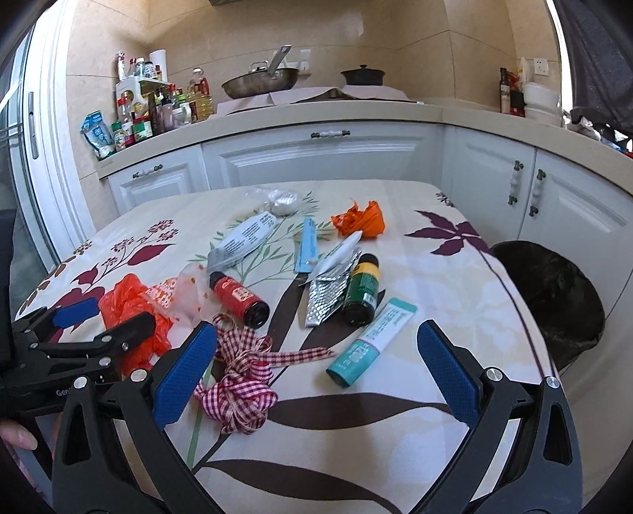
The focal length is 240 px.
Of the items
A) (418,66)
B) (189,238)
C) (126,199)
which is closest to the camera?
(189,238)

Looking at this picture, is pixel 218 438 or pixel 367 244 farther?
pixel 367 244

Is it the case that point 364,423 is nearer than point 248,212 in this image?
Yes

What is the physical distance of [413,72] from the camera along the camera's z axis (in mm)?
883

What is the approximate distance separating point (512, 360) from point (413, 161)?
0.773 meters

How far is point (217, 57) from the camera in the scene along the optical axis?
85.5 centimetres

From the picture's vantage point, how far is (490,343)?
0.137 meters

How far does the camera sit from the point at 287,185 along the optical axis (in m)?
0.489

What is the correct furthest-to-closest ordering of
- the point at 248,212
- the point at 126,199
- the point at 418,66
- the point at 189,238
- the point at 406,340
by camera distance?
the point at 418,66 > the point at 126,199 > the point at 248,212 > the point at 189,238 > the point at 406,340

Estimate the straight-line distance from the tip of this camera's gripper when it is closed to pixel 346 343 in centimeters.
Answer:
4.4

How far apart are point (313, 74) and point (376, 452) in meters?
1.346

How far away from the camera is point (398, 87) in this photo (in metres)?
1.059

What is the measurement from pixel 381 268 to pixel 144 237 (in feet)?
1.297

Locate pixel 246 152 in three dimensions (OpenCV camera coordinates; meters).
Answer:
(-0.214, -0.308, 0.665)

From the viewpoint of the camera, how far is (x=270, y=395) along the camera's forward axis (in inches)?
4.41

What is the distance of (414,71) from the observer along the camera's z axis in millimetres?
870

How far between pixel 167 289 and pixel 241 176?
0.588 metres

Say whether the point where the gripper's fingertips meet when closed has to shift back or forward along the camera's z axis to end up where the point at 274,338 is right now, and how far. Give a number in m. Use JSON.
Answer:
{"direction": "forward", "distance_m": 0.040}

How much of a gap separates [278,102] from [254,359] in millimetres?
741

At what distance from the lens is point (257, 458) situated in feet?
0.308

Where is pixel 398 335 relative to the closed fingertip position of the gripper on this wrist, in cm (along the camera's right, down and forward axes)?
(5.6, 2.0, 3.2)

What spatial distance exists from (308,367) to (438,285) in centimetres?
13.3

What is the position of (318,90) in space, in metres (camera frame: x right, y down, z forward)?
(0.003, -0.525, 0.649)

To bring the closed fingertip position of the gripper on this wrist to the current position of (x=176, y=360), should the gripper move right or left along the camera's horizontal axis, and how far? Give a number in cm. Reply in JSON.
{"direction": "left", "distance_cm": 5.6}

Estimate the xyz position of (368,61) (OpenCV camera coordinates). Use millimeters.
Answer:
(266, -1022, 967)

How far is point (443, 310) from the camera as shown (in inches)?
6.81
